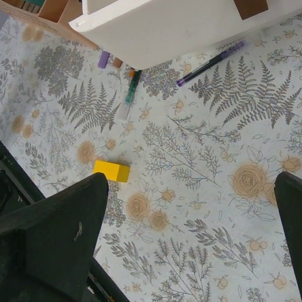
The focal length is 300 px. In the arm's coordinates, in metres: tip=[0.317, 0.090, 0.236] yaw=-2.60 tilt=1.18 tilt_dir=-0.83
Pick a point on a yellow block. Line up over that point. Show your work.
Yellow block: pixel (112, 170)
Going straight down, the gripper lands at: (278, 202)
Error right in the picture: about -0.235 m
Error up in the picture: about 0.052 m
Picture right, in the arm's axes = (cos(yaw), sin(yaw)) = (cos(-2.60), sin(-2.60)) = (-0.857, -0.516)
Picture up, in the arm's axes = (-sin(yaw), cos(yaw)) = (0.516, -0.857)
Move = error right * picture right + error up * picture up = -0.235 * (-0.857, -0.516) + 0.052 * (0.516, -0.857) = (0.228, 0.077) m
Goal = tip + move = (0.317, 0.090) + (0.228, 0.077) = (0.545, 0.167) m
Length of the move = sqrt(0.228^2 + 0.077^2) = 0.241 m
Lined up before moving (within 0.02 m)? 0.241 >= 0.02, so no
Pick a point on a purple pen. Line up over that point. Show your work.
Purple pen: pixel (210, 63)
Going straight down, the gripper lands at: (278, 202)
Error right in the picture: about -0.080 m
Error up in the picture: about 0.199 m
Picture right, in the arm's axes = (cos(yaw), sin(yaw)) = (cos(-2.60), sin(-2.60)) = (-0.857, -0.516)
Picture up, in the arm's axes = (-sin(yaw), cos(yaw)) = (0.516, -0.857)
Move = error right * picture right + error up * picture up = -0.080 * (-0.857, -0.516) + 0.199 * (0.516, -0.857) = (0.171, -0.129) m
Goal = tip + move = (0.317, 0.090) + (0.171, -0.129) = (0.488, -0.039) m
Length of the move = sqrt(0.171^2 + (-0.129)^2) = 0.214 m
Lined up before moving (within 0.02 m)? 0.214 >= 0.02, so no
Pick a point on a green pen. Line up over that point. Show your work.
Green pen: pixel (132, 88)
Going straight down, the gripper lands at: (278, 202)
Error right in the picture: about -0.217 m
Error up in the picture: about 0.189 m
Picture right, in the arm's axes = (cos(yaw), sin(yaw)) = (cos(-2.60), sin(-2.60)) = (-0.857, -0.516)
Picture up, in the arm's axes = (-sin(yaw), cos(yaw)) = (0.516, -0.857)
Move = error right * picture right + error up * picture up = -0.217 * (-0.857, -0.516) + 0.189 * (0.516, -0.857) = (0.283, -0.050) m
Goal = tip + move = (0.317, 0.090) + (0.283, -0.050) = (0.600, 0.040) m
Length of the move = sqrt(0.283^2 + (-0.050)^2) = 0.287 m
Lined up before moving (within 0.02 m)? 0.287 >= 0.02, so no
